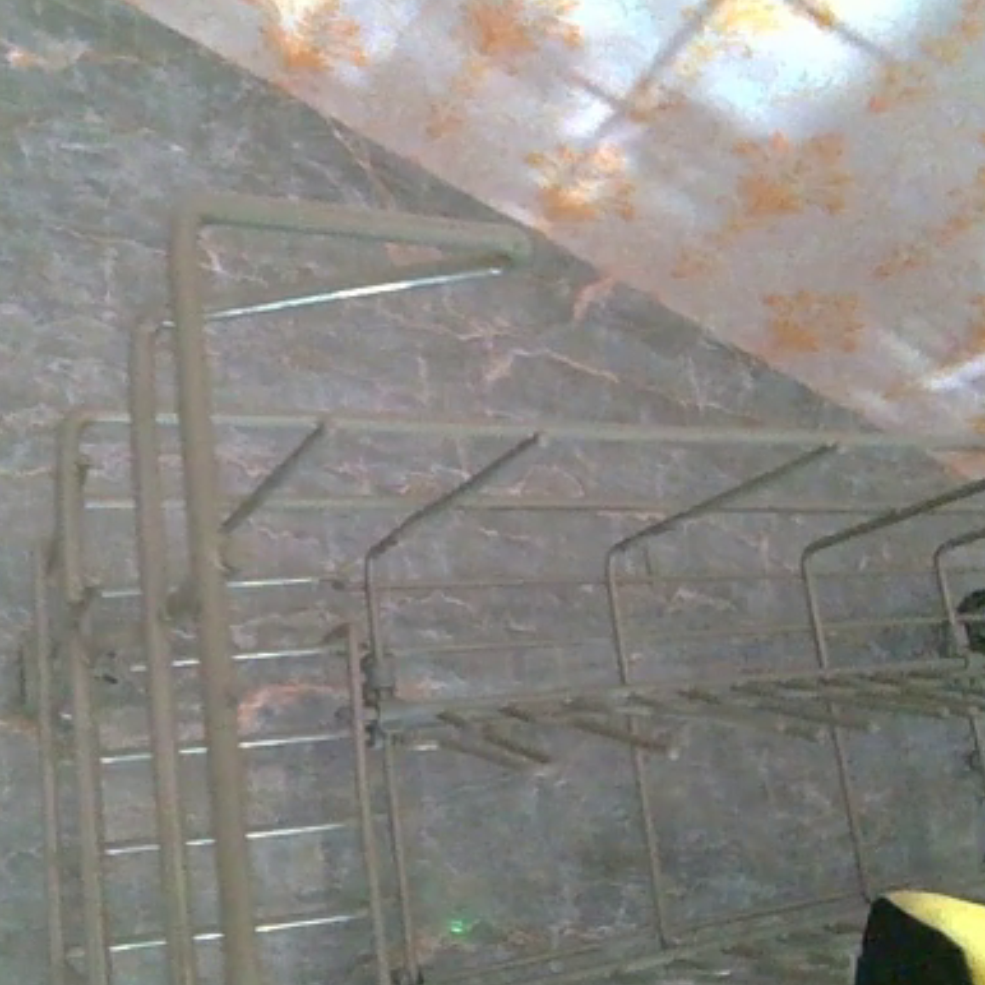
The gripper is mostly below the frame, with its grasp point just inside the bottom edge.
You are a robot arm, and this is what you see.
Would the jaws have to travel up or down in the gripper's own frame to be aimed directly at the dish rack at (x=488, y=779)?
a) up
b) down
b
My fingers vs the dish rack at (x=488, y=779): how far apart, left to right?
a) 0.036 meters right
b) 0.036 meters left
a
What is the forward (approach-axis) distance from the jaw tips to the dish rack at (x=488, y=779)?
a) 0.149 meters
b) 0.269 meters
b
